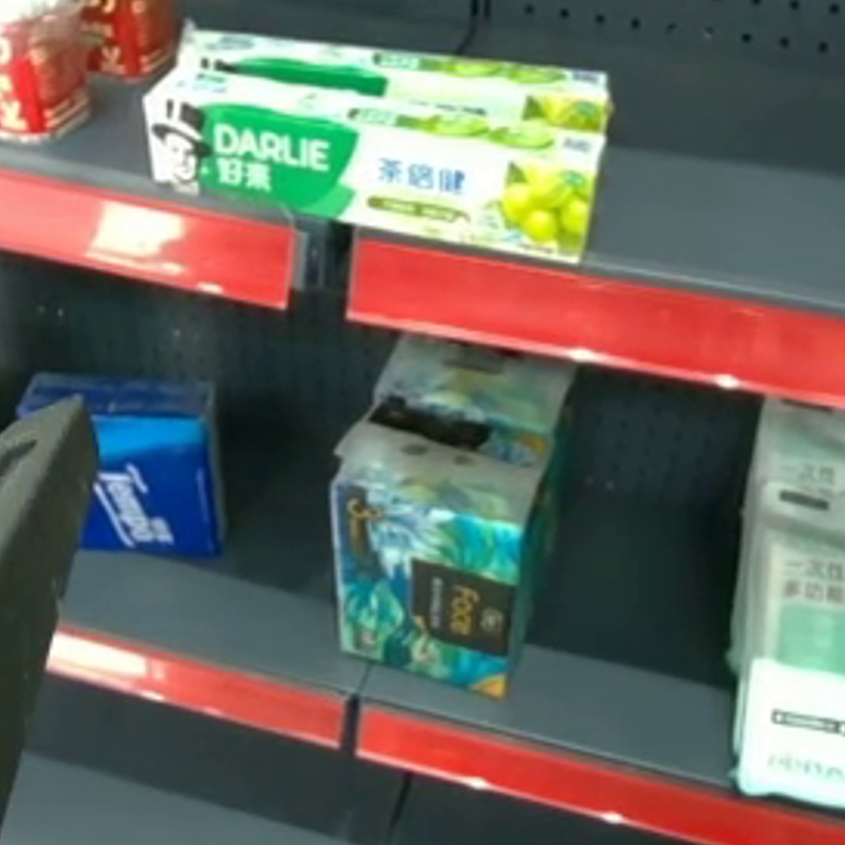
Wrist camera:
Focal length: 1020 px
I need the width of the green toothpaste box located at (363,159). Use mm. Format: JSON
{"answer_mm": 59}
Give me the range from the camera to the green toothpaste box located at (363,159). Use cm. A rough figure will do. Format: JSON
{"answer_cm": 48}
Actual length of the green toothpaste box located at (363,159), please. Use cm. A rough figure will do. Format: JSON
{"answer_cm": 22}
